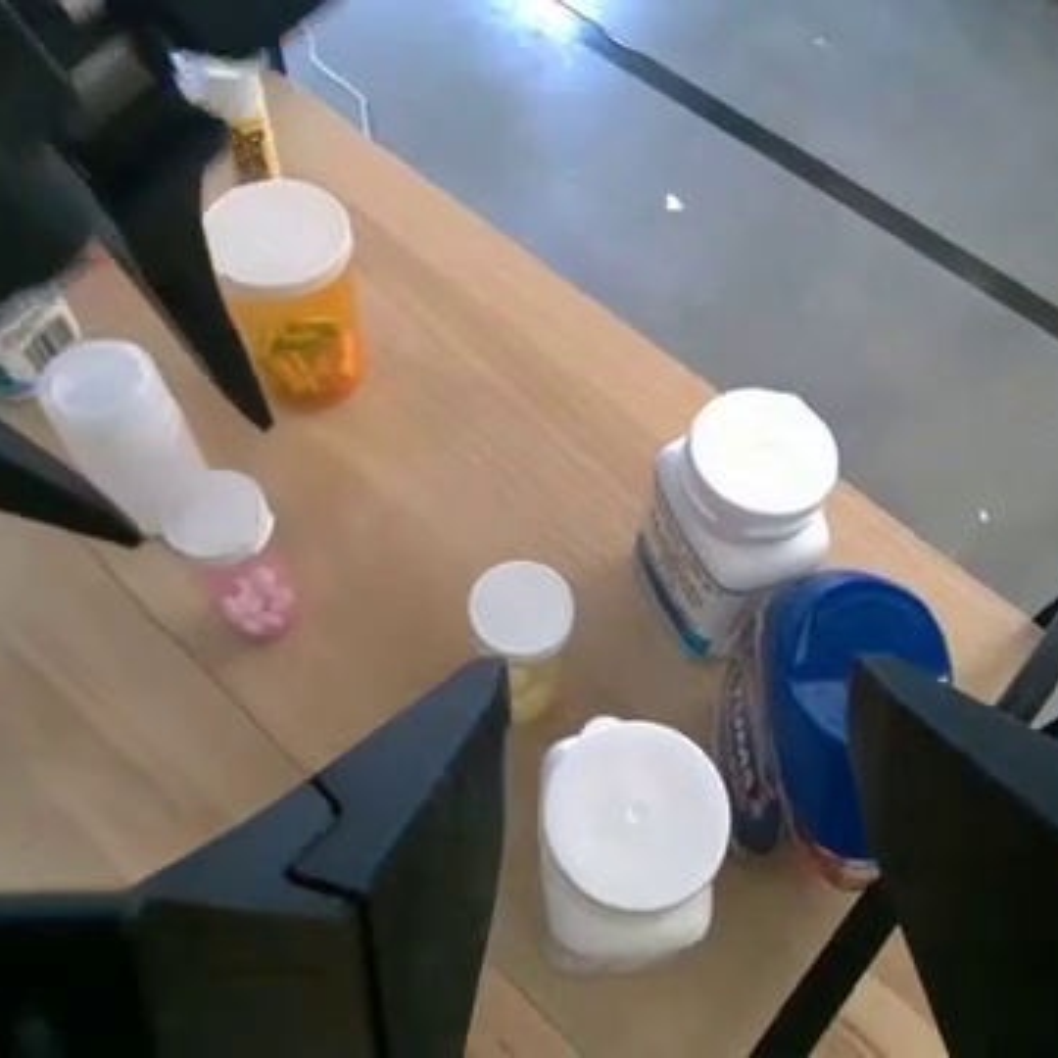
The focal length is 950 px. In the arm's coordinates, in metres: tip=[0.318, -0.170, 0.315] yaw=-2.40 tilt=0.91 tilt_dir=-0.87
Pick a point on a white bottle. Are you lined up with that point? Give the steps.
White bottle: pixel (630, 841)
Going straight down, the gripper lands at: (629, 868)
Offset right in the picture ≈ 0.000 m
Offset up in the picture ≈ 0.005 m
Picture right, in the arm's axes = (cos(yaw), sin(yaw)) = (cos(-2.40), sin(-2.40)) = (-0.737, -0.675)
Picture up, in the arm's axes = (-sin(yaw), cos(yaw)) = (0.675, -0.737)
Move = offset right × picture right + offset up × picture up = 0.000 × (-0.737, -0.675) + 0.005 × (0.675, -0.737) = (0.003, -0.004) m
Target = tip + move = (0.318, -0.170) + (0.003, -0.004) = (0.321, -0.174) m
Distance to move = √(0.003² + (-0.004)²) = 0.005 m
Lined up (within 0.02 m)? 0.005 < 0.02, so yes
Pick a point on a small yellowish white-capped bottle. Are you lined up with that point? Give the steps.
Small yellowish white-capped bottle: pixel (521, 624)
Going straight down, the gripper lands at: (629, 868)
Offset right in the picture ≈ -0.024 m
Offset up in the picture ≈ 0.064 m
Picture right, in the arm's axes = (cos(yaw), sin(yaw)) = (cos(-2.40), sin(-2.40)) = (-0.737, -0.675)
Picture up, in the arm's axes = (-sin(yaw), cos(yaw)) = (0.675, -0.737)
Move = offset right × picture right + offset up × picture up = -0.024 × (-0.737, -0.675) + 0.064 × (0.675, -0.737) = (0.061, -0.031) m
Target = tip + move = (0.318, -0.170) + (0.061, -0.031) = (0.379, -0.201) m
Distance to move = √(0.061² + (-0.031)²) = 0.068 m
Lined up (within 0.02 m)? 0.068 ≥ 0.02, so no
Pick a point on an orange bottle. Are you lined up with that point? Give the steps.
Orange bottle: pixel (283, 286)
Going straight down, the gripper lands at: (629, 868)
Offset right in the picture ≈ -0.099 m
Offset up in the picture ≈ 0.168 m
Picture right, in the arm's axes = (cos(yaw), sin(yaw)) = (cos(-2.40), sin(-2.40)) = (-0.737, -0.675)
Picture up, in the arm's axes = (-sin(yaw), cos(yaw)) = (0.675, -0.737)
Move = offset right × picture right + offset up × picture up = -0.099 × (-0.737, -0.675) + 0.168 × (0.675, -0.737) = (0.186, -0.057) m
Target = tip + move = (0.318, -0.170) + (0.186, -0.057) = (0.504, -0.227) m
Distance to move = √(0.186² + (-0.057)²) = 0.195 m
Lined up (within 0.02 m)? 0.195 ≥ 0.02, so no
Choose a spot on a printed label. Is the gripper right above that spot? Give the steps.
Printed label: pixel (686, 580)
Going straight down, the gripper lands at: (629, 868)
Offset right in the picture ≈ 0.021 m
Offset up in the picture ≈ 0.088 m
Picture right, in the arm's axes = (cos(yaw), sin(yaw)) = (cos(-2.40), sin(-2.40)) = (-0.737, -0.675)
Picture up, in the arm's axes = (-sin(yaw), cos(yaw)) = (0.675, -0.737)
Move = offset right × picture right + offset up × picture up = 0.021 × (-0.737, -0.675) + 0.088 × (0.675, -0.737) = (0.044, -0.079) m
Target = tip + move = (0.318, -0.170) + (0.044, -0.079) = (0.362, -0.249) m
Distance to move = √(0.044² + (-0.079)²) = 0.090 m
Lined up (within 0.02 m)? 0.090 ≥ 0.02, so no
